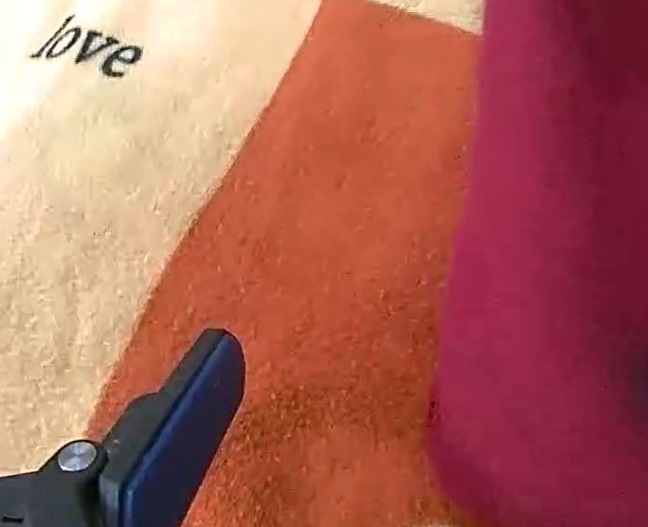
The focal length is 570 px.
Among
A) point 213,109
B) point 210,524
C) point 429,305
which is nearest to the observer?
point 210,524

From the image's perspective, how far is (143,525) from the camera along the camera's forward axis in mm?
77

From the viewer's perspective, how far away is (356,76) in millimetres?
175

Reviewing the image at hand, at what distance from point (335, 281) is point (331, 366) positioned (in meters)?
0.023

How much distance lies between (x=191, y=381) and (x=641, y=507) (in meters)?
0.093

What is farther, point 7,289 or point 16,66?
point 16,66

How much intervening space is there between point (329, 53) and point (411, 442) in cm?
12.2

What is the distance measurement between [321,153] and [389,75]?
0.036 m

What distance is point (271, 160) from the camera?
0.536ft

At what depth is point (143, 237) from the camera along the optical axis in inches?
5.90

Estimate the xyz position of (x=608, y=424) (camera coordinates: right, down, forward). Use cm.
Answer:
(5.8, 3.6, 10.7)

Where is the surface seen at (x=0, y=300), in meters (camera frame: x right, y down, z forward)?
(-0.089, 0.013, 0.137)

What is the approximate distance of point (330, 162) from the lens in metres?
0.164

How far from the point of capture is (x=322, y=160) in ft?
0.539

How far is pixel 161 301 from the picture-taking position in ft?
0.472

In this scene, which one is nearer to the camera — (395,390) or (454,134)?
(395,390)

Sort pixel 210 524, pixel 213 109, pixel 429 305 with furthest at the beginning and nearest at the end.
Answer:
pixel 213 109
pixel 429 305
pixel 210 524

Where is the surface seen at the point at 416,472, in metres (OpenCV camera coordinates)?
(0.020, 0.051, 0.132)

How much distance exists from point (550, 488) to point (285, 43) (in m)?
0.154

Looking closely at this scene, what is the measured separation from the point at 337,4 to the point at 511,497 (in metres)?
0.163

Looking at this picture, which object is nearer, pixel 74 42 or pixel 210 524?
pixel 210 524

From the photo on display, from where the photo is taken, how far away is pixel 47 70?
17.9cm

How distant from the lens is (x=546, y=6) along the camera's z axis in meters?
0.144
